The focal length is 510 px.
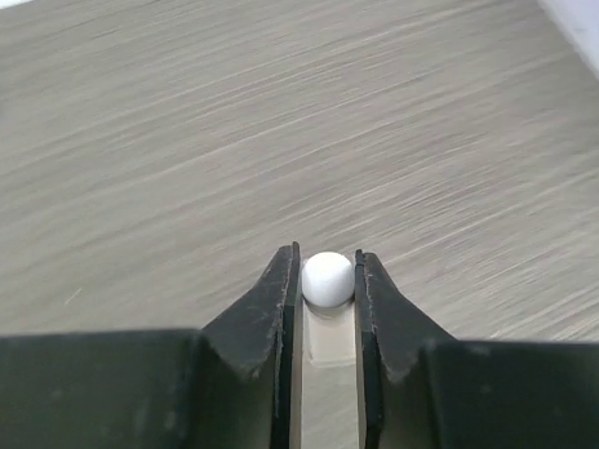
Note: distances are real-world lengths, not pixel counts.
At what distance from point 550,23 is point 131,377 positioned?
1.532ft

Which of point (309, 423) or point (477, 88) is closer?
point (309, 423)

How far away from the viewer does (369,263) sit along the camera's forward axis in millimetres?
132

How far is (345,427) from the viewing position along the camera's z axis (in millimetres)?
298

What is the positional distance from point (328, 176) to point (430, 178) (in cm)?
7.3

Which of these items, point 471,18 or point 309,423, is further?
point 471,18

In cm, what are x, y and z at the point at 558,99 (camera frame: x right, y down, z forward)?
(20.2, -9.7, 37.5)

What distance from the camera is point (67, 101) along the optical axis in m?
0.395

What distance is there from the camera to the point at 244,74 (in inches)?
15.63

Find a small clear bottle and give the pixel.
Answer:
[327,280]

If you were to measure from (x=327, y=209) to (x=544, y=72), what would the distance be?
0.694 feet

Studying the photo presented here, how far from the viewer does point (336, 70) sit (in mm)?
394

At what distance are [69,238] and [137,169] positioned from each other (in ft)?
0.211

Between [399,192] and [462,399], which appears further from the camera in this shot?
[399,192]

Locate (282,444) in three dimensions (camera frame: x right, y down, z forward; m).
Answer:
(-0.003, 0.034, 0.080)

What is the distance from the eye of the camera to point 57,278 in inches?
13.47

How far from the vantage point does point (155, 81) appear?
1.307ft

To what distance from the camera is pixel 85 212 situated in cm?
35.9
